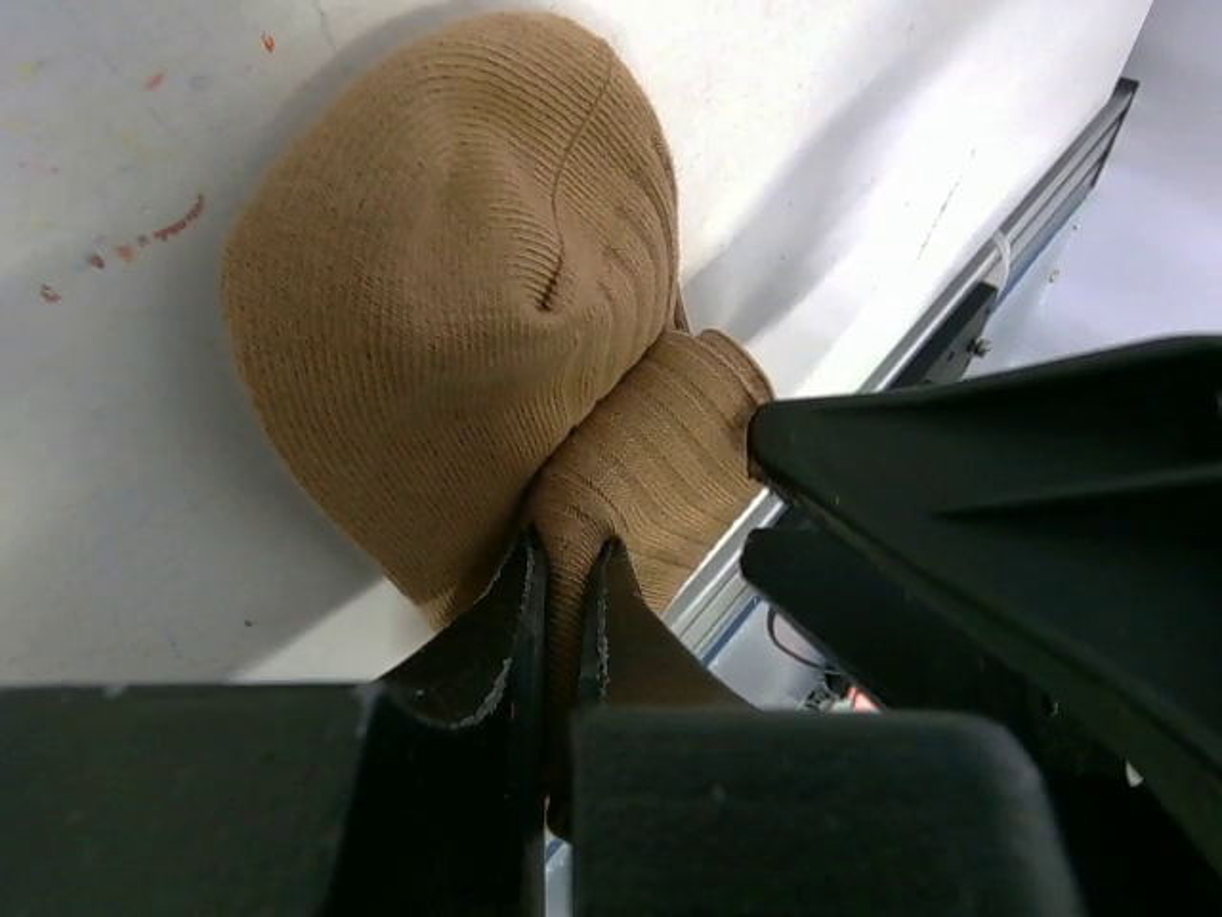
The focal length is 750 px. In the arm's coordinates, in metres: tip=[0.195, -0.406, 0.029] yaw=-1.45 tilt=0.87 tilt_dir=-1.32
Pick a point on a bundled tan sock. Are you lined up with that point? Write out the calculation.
Bundled tan sock: pixel (451, 276)
Where the gripper would land if lowered vertically: (507, 501)
Offset right in the image: about -0.013 m
Offset up in the image: about 0.064 m
Image right, in the arm's axes = (cos(yaw), sin(yaw)) = (cos(-1.45), sin(-1.45)) = (0.121, -0.993)
Image up, in the arm's axes = (-sin(yaw), cos(yaw)) = (0.993, 0.121)
Move = offset right * image right + offset up * image up = -0.013 * (0.121, -0.993) + 0.064 * (0.993, 0.121) = (0.062, 0.021) m
Target = tip + move = (0.195, -0.406) + (0.062, 0.021) = (0.257, -0.385) m
Length of the move = sqrt(0.062^2 + 0.021^2) = 0.065 m
Lined up (within 0.02 m)? 0.065 >= 0.02, so no
